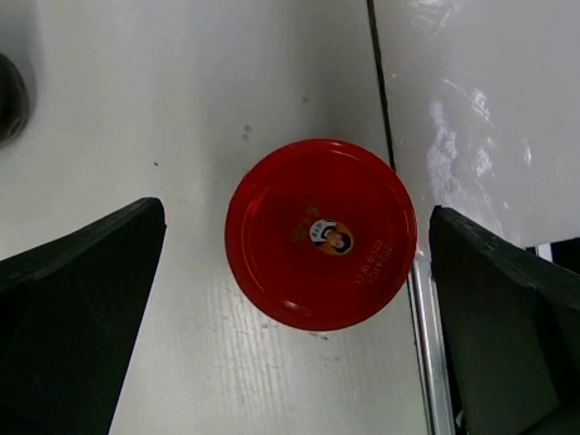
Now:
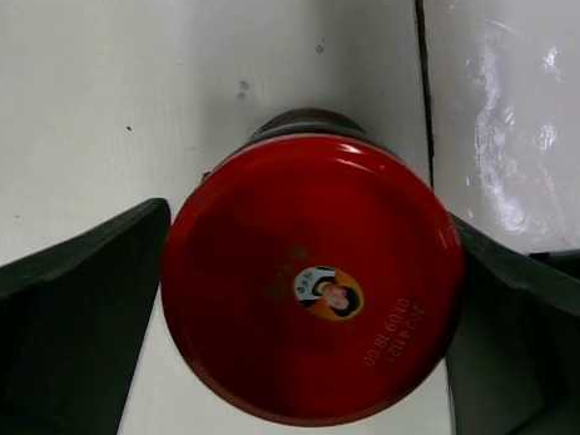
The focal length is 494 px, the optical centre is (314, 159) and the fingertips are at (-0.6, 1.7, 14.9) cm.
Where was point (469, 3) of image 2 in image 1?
[416, 63]
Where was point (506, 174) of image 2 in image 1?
[453, 192]
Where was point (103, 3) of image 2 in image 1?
[138, 69]
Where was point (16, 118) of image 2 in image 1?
[66, 158]
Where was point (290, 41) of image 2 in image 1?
[282, 95]
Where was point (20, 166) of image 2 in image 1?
[67, 197]
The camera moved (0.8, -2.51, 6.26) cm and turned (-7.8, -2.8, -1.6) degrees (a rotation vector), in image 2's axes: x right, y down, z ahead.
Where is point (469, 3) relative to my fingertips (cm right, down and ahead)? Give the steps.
In image 1: (416, 63)
Lens distortion: small
Without the rotation = (416, 63) rotated by (7.8, 2.8, 1.6) degrees = (449, -7)
Parallax in x = 449 - 469 = -20 px
Pixels from centre = 449 - 314 = 135 px
Depth = (focal length · move right - pixels from centre · move ahead) / parallax = (494 · 0.8 - 135 · 6.26) / (-20) = (395.2 - 845.1) / (-20) = -449.9 / (-20) = 22.5 cm
Right of the camera = (x - centre x) · depth / focal length = (469 - 314) · 22.5 / 494 = 7.1 cm
Down from the camera = (y - centre y) · depth / focal length = (3 - 159) · 22.5 / 494 = -7.1 cm
From the fingertips = (right, down, depth) - fingertips = (7.1, -7.1, 22.5) - (-0.6, 1.7, 14.9) = (7.7, -8.8, 7.6) cm
Would the fingertips close on that exact spot? no
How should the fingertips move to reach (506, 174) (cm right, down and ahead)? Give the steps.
In image 1: (453, 192)
Lens distortion: small
Without the rotation = (453, 192) rotated by (7.8, 2.8, 1.6) degrees = (479, 129)
Parallax in y = 129 - 174 = -45 px
Pixels from centre = 129 - 159 = -30 px
Depth = (focal length · move down - pixels from centre · move ahead) / parallax = (494 · (-2.51) - (-30) · 6.26) / (-45) = (-1239.94 - (-187.8)) / (-45) = -1052.14 / (-45) = 23.4 cm
Right of the camera = (x - centre x) · depth / focal length = (506 - 314) · 23.4 / 494 = 9.1 cm
Down from the camera = (y - centre y) · depth / focal length = (174 - 159) · 23.4 / 494 = 0.7 cm
From the fingertips = (right, down, depth) - fingertips = (9.1, 0.7, 23.4) - (-0.6, 1.7, 14.9) = (9.7, -1.0, 8.5) cm
Would the fingertips close on that exact spot? no
